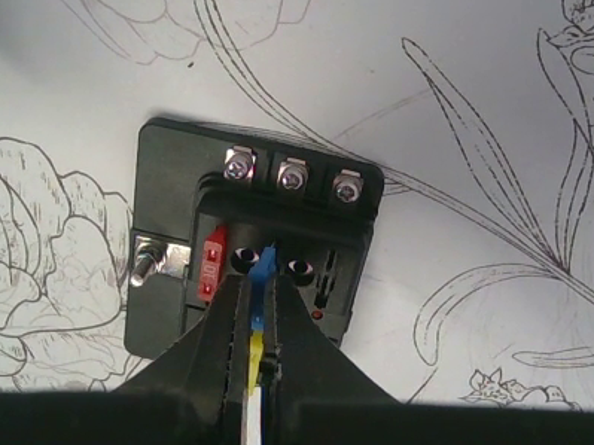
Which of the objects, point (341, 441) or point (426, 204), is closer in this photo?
point (341, 441)

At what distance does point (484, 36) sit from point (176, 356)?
0.360ft

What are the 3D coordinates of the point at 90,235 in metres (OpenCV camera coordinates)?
(-0.067, 0.004, 0.187)

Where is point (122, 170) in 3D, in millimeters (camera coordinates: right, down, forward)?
(-53, -16, 175)

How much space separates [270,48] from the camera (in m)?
0.15

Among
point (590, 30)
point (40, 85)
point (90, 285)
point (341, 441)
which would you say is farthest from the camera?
point (90, 285)

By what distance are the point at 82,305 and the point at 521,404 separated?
150 mm

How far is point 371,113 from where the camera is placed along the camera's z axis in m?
0.16

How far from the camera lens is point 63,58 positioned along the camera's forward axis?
0.16m

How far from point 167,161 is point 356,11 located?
0.214ft

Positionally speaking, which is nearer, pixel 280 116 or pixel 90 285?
pixel 280 116

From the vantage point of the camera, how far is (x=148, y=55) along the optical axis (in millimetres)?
158

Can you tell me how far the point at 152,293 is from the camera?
0.18m

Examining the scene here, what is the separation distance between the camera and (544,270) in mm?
174

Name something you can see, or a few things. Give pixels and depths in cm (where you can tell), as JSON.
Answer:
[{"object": "red fuse", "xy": [212, 267], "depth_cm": 16.0}, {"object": "yellow fuse", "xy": [255, 362]}, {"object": "fuse box", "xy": [173, 231], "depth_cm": 17.3}, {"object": "blue fuse", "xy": [259, 267], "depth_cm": 14.5}]

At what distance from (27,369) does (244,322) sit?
0.15 m

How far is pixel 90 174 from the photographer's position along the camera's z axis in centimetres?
17.7

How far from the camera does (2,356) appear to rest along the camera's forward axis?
21.6 centimetres
